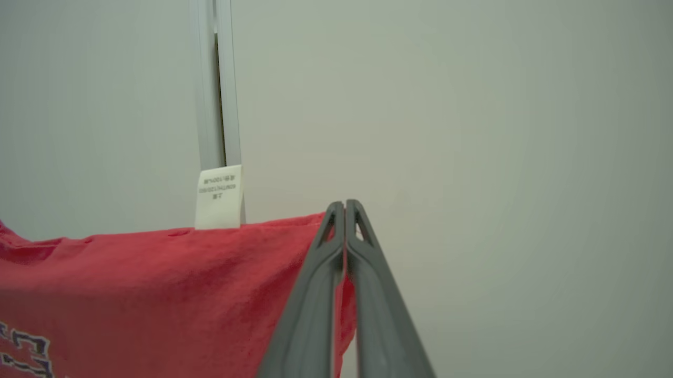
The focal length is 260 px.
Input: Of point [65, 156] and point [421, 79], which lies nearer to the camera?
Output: point [421, 79]
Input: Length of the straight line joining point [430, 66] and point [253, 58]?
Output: roughly 32 cm
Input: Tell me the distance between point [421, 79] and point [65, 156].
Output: roughly 73 cm
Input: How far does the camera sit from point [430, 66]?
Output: roughly 44 cm
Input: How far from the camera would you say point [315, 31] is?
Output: roughly 46 cm
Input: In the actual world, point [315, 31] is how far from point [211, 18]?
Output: roughly 21 cm
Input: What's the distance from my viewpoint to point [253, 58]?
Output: roughly 47 cm
